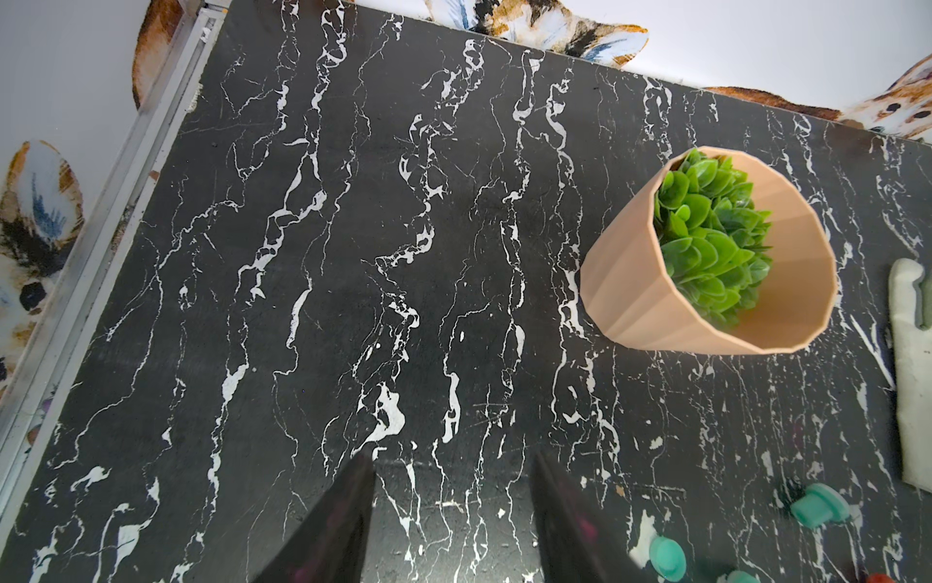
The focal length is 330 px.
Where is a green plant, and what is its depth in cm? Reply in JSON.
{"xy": [710, 225], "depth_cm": 20.3}
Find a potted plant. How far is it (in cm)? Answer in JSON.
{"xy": [736, 290], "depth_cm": 21.3}
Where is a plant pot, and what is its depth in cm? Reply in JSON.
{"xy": [639, 310], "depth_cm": 22.7}
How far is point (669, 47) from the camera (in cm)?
40.4
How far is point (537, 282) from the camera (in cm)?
31.2
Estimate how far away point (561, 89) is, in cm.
38.2
